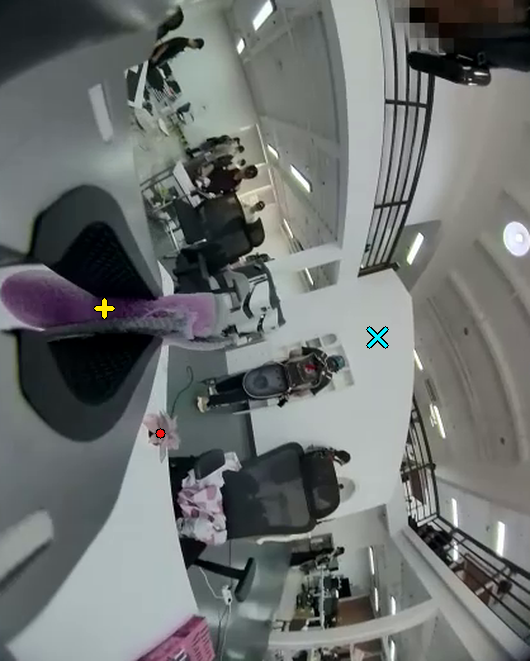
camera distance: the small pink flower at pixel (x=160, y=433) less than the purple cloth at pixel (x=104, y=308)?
nope

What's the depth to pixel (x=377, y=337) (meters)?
3.18 m

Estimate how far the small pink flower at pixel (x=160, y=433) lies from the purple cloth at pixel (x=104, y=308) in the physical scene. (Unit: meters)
0.34 m

